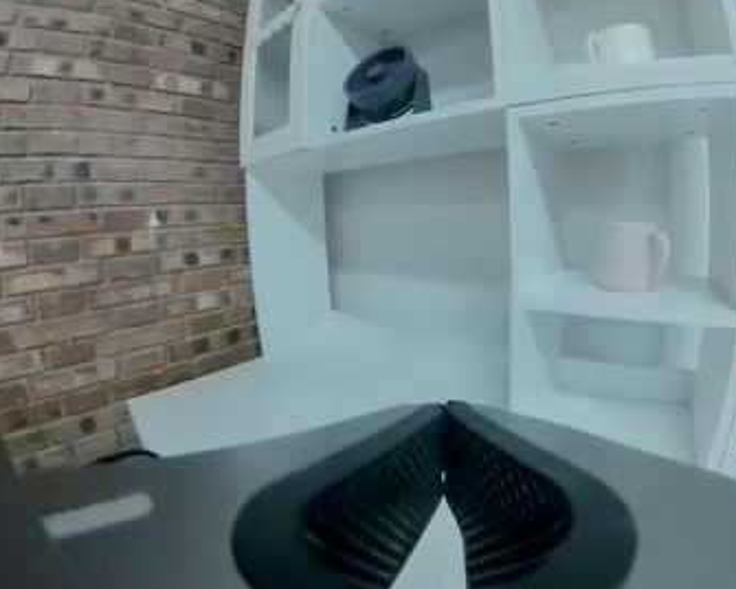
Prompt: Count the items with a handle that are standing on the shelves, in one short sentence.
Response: There are two items with a handle on the shelves.

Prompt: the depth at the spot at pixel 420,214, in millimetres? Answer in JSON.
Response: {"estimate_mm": 813}

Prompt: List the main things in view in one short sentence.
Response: There is a white shelving unit, two pale mugs, a dark round object, a brick wall and a black gripper.

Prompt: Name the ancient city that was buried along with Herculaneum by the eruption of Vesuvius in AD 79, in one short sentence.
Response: The city was Pompeii.

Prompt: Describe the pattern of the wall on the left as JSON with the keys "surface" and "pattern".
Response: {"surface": "left wall", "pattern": "rows of brown bricks with scattered dark spots"}

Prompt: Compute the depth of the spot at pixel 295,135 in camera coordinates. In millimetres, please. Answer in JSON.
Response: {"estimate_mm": 644}

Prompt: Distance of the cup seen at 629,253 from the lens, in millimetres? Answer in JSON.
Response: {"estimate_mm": 331}

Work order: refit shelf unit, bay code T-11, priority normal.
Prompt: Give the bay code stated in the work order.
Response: T-11

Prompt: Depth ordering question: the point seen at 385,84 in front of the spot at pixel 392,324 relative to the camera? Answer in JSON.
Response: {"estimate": true}

